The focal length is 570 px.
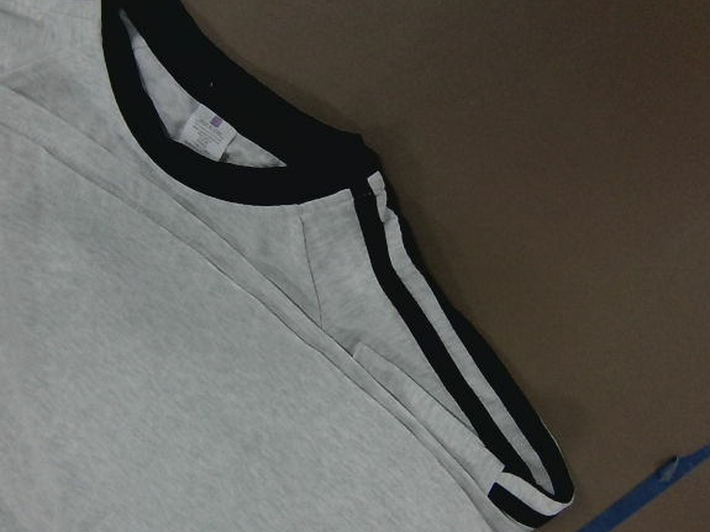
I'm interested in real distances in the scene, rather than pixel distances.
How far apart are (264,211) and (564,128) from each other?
156mm

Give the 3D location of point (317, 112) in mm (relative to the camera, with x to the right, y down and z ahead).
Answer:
(-19, -79, 292)

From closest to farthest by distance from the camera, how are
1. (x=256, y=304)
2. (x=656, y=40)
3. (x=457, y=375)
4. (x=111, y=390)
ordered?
(x=656, y=40), (x=457, y=375), (x=256, y=304), (x=111, y=390)

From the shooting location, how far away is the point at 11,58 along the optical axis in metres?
0.331

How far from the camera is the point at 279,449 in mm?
334

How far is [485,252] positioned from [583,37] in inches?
4.20

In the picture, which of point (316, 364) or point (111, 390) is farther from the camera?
point (111, 390)

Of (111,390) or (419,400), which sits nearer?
(419,400)

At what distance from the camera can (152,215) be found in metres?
0.326

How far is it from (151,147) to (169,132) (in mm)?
15

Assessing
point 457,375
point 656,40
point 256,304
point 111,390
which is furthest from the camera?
point 111,390

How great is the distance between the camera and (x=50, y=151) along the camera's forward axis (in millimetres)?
336

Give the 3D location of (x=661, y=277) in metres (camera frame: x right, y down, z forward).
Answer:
(0.142, 0.005, 0.267)

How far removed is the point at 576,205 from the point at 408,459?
160 mm

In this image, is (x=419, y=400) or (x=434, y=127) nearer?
(x=434, y=127)

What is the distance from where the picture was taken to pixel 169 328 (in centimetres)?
33.8

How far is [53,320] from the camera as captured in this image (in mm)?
358

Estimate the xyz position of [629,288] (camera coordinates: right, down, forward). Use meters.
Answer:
(0.129, 0.010, 0.271)

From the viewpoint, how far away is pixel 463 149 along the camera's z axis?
0.278 metres

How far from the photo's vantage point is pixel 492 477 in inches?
11.97

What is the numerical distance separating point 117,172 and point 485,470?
0.864 feet

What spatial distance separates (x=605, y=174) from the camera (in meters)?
0.265

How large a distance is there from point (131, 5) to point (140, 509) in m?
0.305
